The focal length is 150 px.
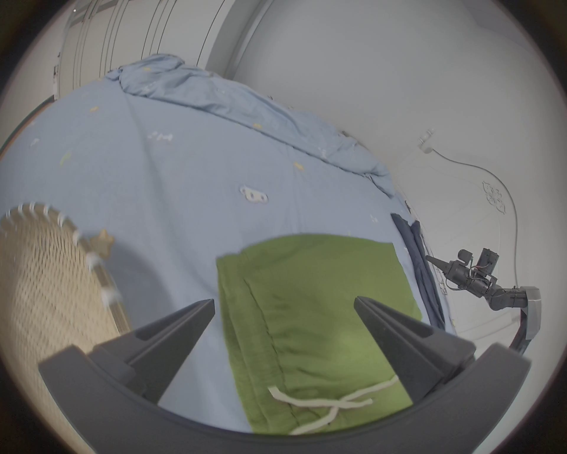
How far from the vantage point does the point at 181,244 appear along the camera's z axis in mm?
153

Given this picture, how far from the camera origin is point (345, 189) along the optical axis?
1.501 ft

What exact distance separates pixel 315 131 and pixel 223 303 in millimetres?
578

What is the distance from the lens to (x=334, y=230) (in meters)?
0.310

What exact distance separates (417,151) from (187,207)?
4.841ft

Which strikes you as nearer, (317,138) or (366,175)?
(317,138)

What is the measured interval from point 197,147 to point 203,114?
170 mm

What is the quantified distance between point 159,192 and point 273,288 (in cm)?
19.2

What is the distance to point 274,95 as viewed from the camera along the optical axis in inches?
41.72

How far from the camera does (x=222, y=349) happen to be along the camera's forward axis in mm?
118

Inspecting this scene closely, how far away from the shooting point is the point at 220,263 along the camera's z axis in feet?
0.523

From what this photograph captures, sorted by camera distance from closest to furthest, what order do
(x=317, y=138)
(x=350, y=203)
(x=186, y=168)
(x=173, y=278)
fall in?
1. (x=173, y=278)
2. (x=186, y=168)
3. (x=350, y=203)
4. (x=317, y=138)

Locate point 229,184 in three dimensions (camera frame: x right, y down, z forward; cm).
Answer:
(-9.0, -6.8, 23.6)

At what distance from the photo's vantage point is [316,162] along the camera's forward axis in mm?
469

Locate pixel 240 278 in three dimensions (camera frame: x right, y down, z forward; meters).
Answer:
(-0.047, 0.056, 0.156)

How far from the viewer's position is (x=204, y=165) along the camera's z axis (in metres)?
0.233

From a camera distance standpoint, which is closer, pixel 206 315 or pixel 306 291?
pixel 206 315

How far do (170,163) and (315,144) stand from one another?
446 mm

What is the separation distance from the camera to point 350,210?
0.404 meters

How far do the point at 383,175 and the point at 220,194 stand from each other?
855 mm

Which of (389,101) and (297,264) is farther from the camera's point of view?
(389,101)

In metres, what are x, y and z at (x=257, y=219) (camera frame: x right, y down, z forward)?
(-0.040, -0.011, 0.227)

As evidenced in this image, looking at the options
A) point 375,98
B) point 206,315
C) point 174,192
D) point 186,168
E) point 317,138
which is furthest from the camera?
point 375,98
